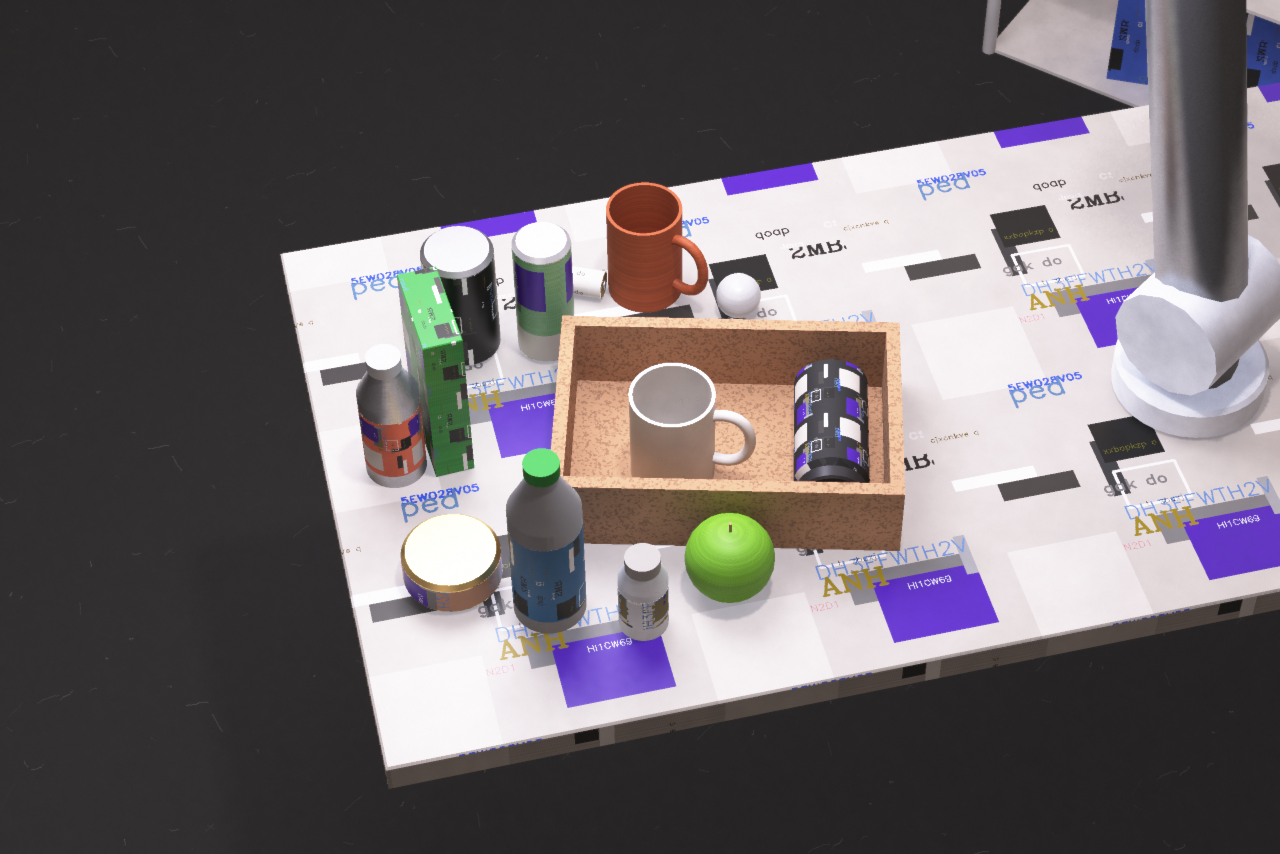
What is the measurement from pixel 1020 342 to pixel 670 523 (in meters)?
0.402

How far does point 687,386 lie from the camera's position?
7.533ft

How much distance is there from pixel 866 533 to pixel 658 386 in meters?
0.222

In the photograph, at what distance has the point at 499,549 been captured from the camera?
7.330 feet

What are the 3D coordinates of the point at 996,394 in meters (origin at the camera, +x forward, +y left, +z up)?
(2.387, -0.322, 0.029)

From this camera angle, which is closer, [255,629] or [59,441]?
[255,629]

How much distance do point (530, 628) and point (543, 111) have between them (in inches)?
58.42

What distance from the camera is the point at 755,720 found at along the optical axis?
2.905m

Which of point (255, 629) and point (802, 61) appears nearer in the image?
point (255, 629)

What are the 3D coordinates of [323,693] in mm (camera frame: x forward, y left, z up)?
(2937, 352, -296)

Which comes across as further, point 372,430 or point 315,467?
point 315,467

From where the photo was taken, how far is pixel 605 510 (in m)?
2.244

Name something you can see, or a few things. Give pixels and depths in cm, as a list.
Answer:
- jar (831,423): 227.5 cm
- bottle (546,546): 212.8 cm

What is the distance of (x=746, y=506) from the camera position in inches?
87.88

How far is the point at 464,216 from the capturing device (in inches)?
135.48

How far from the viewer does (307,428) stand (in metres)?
3.200

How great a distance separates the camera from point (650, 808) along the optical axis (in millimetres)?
2831

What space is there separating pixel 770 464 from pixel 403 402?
331 millimetres
